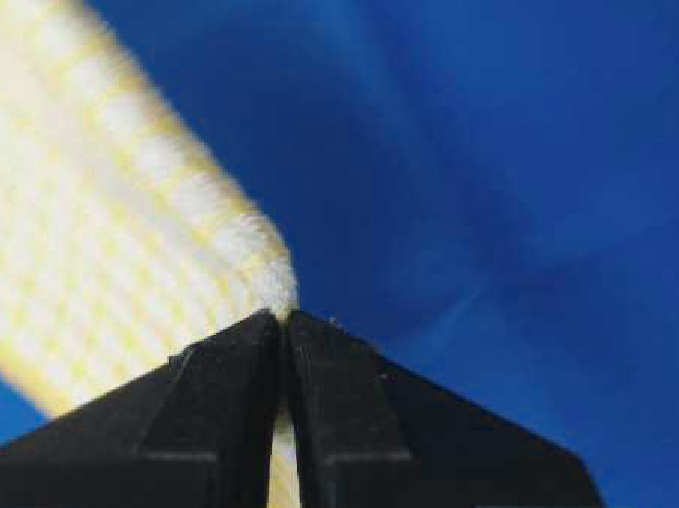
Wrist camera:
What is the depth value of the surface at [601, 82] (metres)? About 0.331 metres
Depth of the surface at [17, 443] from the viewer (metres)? About 0.090 metres
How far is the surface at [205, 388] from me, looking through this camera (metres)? About 0.109 metres
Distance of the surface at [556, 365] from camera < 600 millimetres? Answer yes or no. Yes
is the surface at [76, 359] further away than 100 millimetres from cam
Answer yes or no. Yes
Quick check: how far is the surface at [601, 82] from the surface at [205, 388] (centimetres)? About 25.4 centimetres
